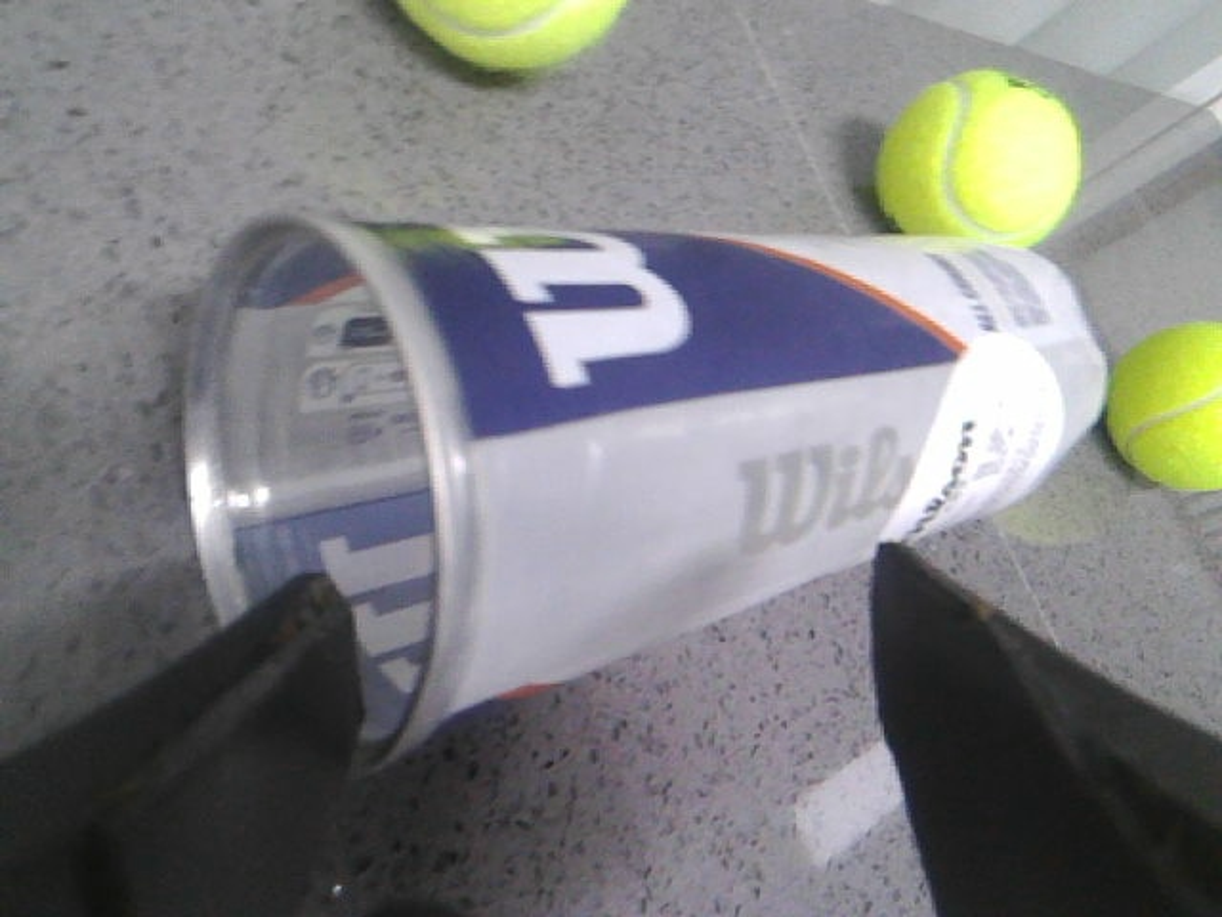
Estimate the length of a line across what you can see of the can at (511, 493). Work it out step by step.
Real size ≈ 16.1 cm
Edges: (189, 483), (991, 510)
Size in the image = sqrt((991 - 189)^2 + (510 - 483)^2) = 802 px
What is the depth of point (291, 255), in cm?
13.2
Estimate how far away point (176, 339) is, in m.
0.166
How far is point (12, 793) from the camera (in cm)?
6.9
